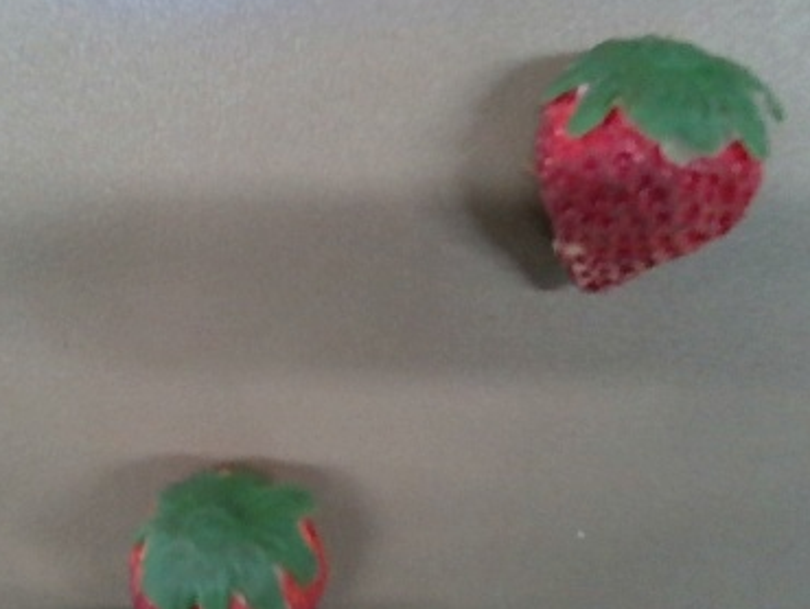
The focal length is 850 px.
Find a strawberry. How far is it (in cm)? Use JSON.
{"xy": [651, 132], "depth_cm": 10.7}
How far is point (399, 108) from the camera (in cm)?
13.3
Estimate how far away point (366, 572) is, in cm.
15.6
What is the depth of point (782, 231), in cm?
13.9
